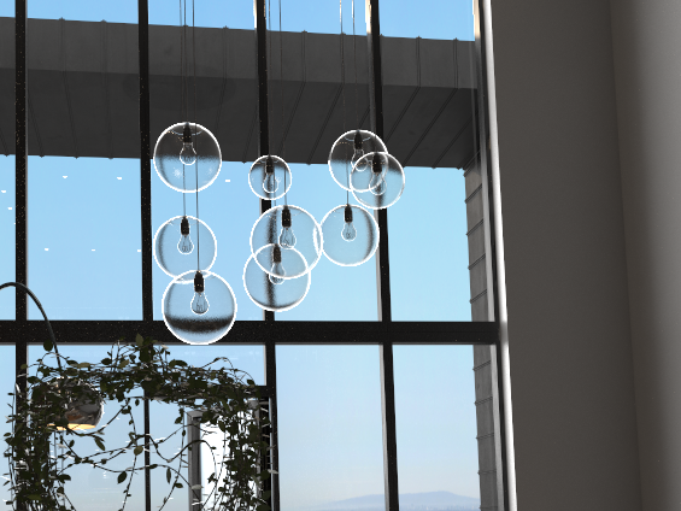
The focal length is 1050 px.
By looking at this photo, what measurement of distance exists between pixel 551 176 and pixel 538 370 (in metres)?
1.47

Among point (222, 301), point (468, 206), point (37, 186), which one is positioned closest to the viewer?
point (222, 301)

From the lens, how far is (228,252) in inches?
304

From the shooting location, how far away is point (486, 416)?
775 cm

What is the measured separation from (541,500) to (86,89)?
4400 millimetres

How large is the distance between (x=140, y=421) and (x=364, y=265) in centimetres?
200

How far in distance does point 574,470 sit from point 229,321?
479cm

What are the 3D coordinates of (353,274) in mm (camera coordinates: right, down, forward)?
(98, 143, 7853)

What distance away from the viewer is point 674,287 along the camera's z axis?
7.26 m

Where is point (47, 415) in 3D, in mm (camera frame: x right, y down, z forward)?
(-402, 217, 1428)

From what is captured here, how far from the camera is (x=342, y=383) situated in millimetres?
7620

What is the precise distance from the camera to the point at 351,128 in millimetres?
8149

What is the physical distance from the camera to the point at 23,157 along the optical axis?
24.7 feet

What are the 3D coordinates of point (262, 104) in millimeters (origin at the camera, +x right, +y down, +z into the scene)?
(-572, -1081, 7953)

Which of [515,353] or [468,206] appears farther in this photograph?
[468,206]

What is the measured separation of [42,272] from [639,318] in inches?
169

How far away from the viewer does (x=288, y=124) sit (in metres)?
8.06

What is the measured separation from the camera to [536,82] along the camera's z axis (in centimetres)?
823

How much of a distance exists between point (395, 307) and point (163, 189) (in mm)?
1892

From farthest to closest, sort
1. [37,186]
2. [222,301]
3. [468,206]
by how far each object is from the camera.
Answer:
[468,206]
[37,186]
[222,301]

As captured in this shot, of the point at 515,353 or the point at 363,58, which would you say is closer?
the point at 515,353

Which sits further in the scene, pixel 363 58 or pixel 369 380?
pixel 363 58

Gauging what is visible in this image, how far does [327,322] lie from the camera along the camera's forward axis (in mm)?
7609
